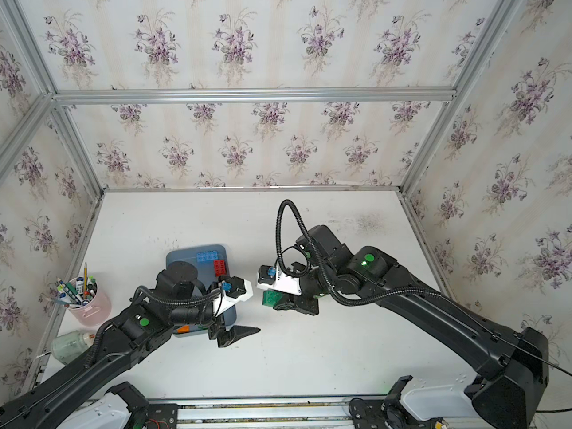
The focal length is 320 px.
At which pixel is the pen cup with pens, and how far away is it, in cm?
(86, 301), 82.1 cm
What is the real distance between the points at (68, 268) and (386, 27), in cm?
119.2
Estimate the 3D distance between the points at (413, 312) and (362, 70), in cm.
75.0
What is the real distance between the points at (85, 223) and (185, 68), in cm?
65.6
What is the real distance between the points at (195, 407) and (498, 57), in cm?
118.9
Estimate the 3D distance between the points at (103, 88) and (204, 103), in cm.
30.2
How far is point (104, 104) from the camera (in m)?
1.01
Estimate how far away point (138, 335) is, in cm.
53.0
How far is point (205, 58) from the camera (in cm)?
92.2
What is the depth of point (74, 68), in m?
0.92
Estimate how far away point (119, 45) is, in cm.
88.7
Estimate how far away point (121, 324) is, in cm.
54.1
